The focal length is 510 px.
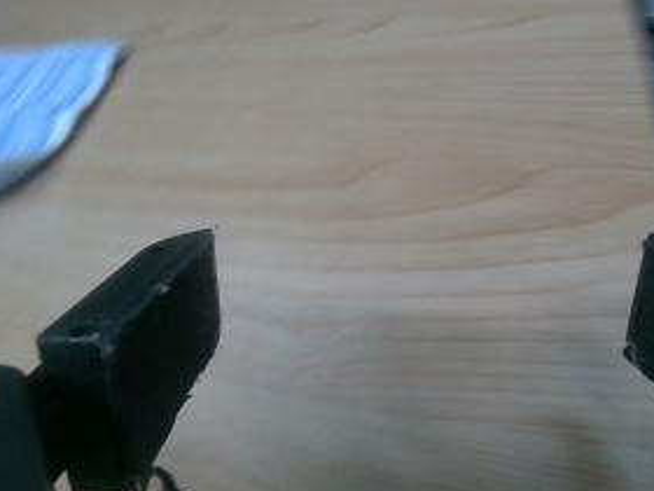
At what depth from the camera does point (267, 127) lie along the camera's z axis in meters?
0.20

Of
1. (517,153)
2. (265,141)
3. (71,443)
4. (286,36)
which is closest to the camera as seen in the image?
(71,443)

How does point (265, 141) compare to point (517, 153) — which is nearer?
point (517, 153)

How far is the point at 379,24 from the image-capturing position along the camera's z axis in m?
0.23

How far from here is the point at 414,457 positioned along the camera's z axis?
0.376 feet

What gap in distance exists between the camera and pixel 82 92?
238mm

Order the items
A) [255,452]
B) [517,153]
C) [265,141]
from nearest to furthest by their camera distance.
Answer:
[255,452]
[517,153]
[265,141]

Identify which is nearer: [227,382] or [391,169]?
[227,382]

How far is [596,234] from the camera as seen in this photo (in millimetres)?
140

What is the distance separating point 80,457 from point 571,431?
97 mm

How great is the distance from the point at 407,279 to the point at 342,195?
0.04 m

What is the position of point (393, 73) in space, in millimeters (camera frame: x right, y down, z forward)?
(28, -70, 205)

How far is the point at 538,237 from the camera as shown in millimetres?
143

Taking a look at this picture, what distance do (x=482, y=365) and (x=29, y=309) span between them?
0.443 ft

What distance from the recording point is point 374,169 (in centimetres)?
17.3

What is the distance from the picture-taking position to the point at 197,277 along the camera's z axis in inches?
3.33

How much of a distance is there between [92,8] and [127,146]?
0.452 feet

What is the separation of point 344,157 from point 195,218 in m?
0.06

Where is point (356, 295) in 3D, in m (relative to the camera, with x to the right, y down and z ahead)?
(0.009, 0.014, 0.143)

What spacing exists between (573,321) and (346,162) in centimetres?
9.0

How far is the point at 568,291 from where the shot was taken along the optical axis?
131 millimetres

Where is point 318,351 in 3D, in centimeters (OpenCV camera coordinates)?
(-0.2, 2.8, 13.5)

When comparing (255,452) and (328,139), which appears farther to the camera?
(328,139)
